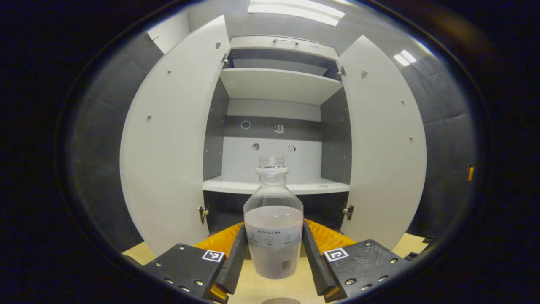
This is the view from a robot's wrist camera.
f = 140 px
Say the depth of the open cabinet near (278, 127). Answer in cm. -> I'd estimate 68.2 centimetres.
